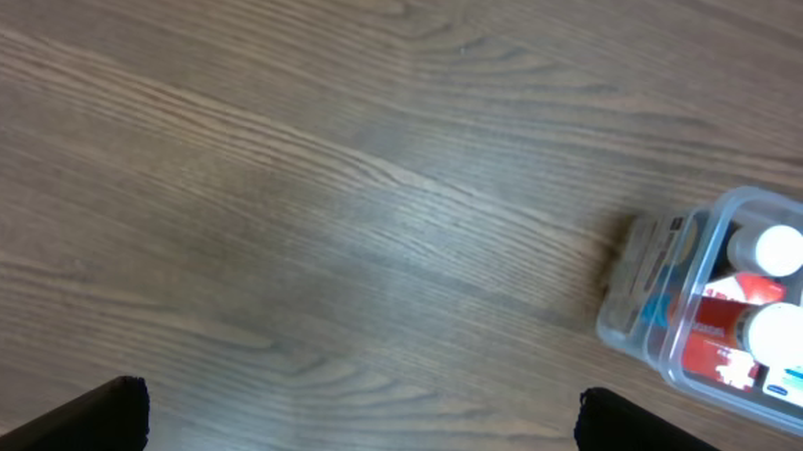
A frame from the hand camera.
Is the gripper more to the left than the container at 678,242 is?
A) Yes
B) No
A
What's the remaining forward stroke to the container at 678,242?
A) 101 millimetres
B) 195 millimetres
B
